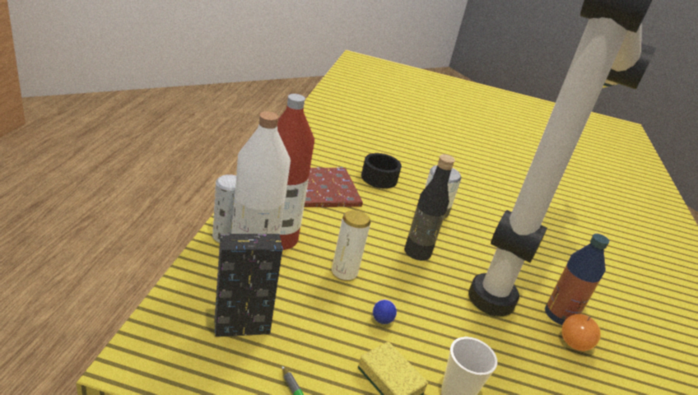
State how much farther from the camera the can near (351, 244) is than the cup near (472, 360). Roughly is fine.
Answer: 0.14 m
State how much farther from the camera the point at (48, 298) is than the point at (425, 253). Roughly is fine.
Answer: 0.55 m
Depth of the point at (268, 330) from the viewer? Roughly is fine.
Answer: 0.92 m
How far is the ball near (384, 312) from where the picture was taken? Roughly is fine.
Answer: 0.97 m
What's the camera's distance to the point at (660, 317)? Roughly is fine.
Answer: 1.16 m
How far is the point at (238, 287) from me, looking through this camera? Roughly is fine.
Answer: 0.86 m
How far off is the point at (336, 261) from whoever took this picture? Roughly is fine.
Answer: 1.06 m
